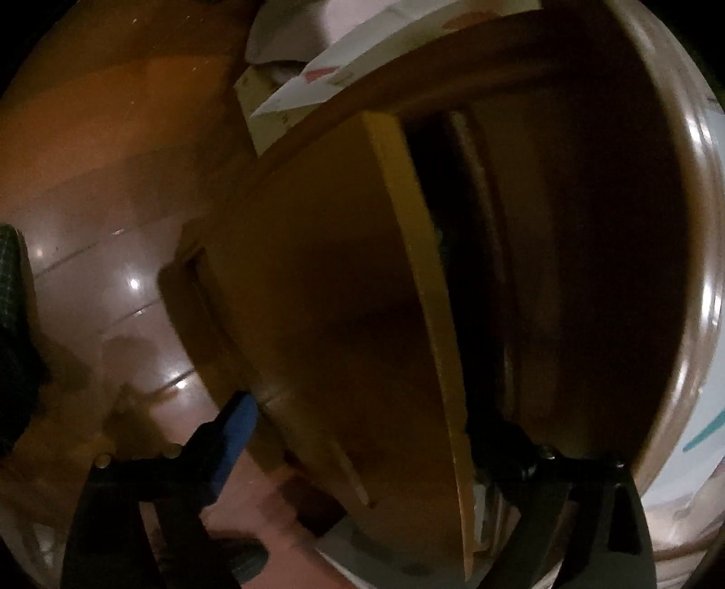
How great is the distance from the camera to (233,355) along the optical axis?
0.15 m

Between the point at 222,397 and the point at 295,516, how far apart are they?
0.410ft

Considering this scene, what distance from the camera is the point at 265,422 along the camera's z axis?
0.17 meters

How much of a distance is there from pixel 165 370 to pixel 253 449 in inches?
3.06

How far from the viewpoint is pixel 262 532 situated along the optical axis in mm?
154

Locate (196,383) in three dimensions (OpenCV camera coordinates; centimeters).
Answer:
(-9.0, 3.9, 13.2)

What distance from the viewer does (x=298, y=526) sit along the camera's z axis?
0.18 m

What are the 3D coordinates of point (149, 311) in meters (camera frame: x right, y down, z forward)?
(-0.109, -0.001, 0.116)

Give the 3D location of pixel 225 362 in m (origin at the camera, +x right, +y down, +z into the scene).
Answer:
(-0.078, 0.029, 0.147)

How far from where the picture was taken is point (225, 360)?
14.8cm

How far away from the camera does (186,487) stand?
5.5 cm

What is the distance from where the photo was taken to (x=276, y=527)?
0.17m

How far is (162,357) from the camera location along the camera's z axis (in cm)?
11.8

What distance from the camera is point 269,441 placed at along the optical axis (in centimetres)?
16.8
